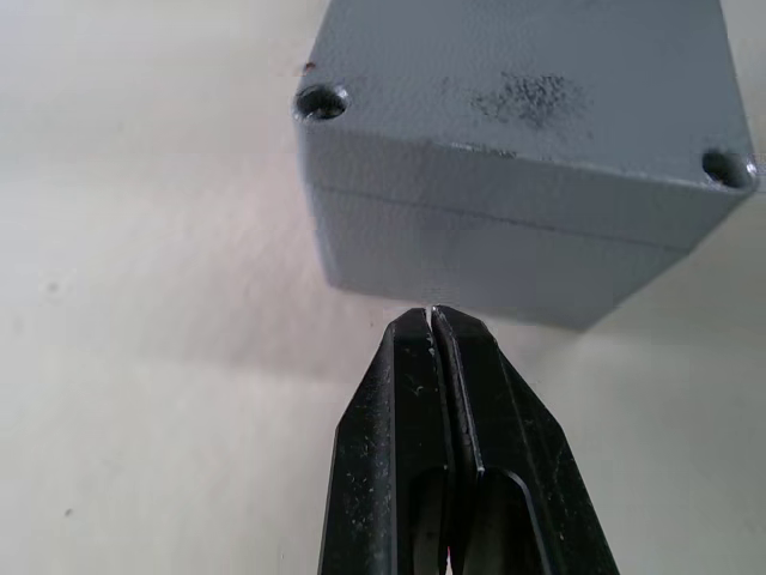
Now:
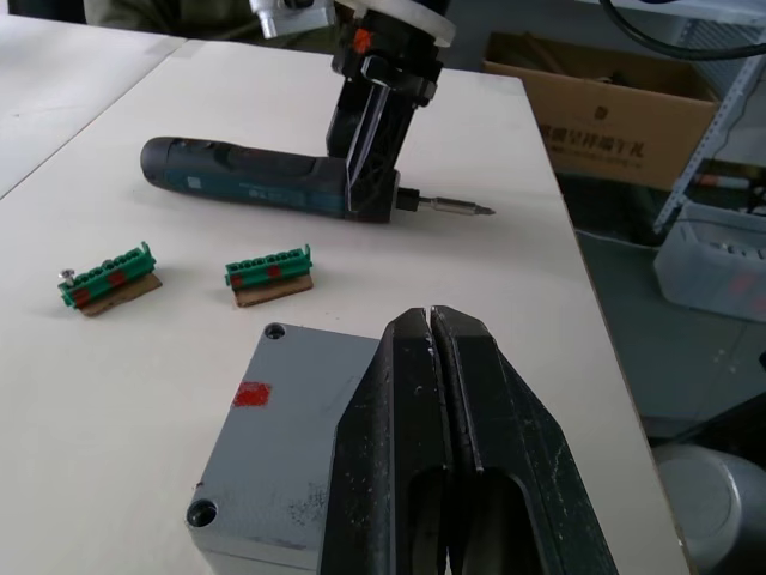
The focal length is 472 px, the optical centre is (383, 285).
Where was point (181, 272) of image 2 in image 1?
out of view
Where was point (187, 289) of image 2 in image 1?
out of view
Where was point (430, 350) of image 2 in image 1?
on the gripper
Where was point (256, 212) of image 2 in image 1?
out of view
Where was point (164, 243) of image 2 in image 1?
out of view
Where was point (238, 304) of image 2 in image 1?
out of view
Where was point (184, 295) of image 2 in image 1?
out of view
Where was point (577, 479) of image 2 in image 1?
on the gripper
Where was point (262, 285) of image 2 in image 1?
out of view
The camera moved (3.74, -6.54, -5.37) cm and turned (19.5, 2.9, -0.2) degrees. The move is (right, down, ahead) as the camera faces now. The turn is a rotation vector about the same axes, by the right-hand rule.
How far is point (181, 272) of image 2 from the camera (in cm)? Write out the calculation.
Match in image 1: out of view, so can't triangulate
Estimated depth ≈ 27.7 cm
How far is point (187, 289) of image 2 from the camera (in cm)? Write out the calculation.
Match in image 1: out of view, so can't triangulate
Estimated depth ≈ 26.8 cm
